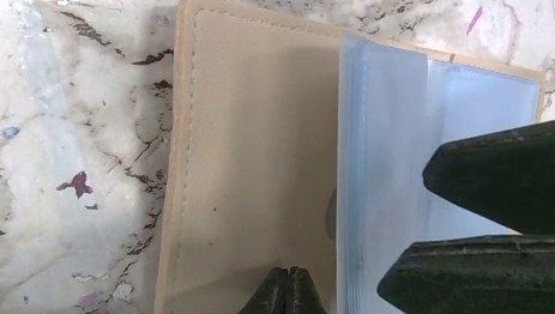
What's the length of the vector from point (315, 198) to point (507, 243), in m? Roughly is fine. 0.06 meters
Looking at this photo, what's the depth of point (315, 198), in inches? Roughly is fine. 6 inches
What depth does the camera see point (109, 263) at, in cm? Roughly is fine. 12 centimeters
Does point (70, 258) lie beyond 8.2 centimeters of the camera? Yes
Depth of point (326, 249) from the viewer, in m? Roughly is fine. 0.15 meters
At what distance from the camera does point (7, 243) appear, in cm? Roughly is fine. 11 centimeters
